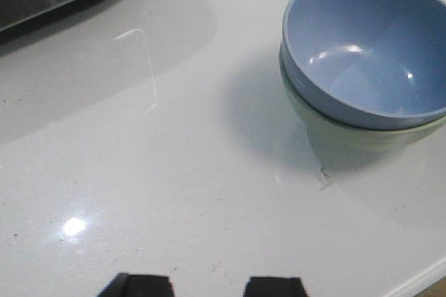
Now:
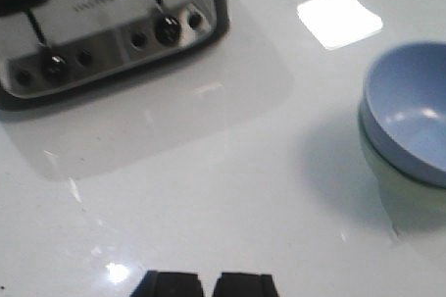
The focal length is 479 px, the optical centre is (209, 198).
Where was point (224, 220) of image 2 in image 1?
[151, 180]
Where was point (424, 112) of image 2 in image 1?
[349, 48]
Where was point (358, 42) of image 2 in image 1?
out of view
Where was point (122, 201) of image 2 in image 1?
[38, 169]
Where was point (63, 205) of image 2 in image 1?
out of view
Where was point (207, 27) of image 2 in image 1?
out of view
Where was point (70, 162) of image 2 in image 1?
out of view
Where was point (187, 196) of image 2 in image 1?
[109, 158]
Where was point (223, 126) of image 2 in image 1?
[142, 78]
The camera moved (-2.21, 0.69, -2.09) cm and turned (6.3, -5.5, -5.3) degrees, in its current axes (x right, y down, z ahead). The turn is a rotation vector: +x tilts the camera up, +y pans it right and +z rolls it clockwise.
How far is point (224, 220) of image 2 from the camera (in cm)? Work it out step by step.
Same point in image 1: (151, 180)
Lens distortion: small
Without the rotation = (151, 180) rotated by (-6.3, 5.5, 5.3) degrees = (197, 230)
Disparity in x = 197 - 224 = -27 px
Pixels from centre = 197 - 209 = -12 px
Depth = (focal length · move right - pixels from centre · move ahead) / disparity = (479 · (-2.21) - (-12) · (-2.09)) / (-27) = (-1058.59 - 25.08) / (-27) = -1083.67 / (-27) = 40.1 cm
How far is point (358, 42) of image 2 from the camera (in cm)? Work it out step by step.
Same point in image 1: out of view, so can't triangulate
Estimated depth ≈ 50.7 cm
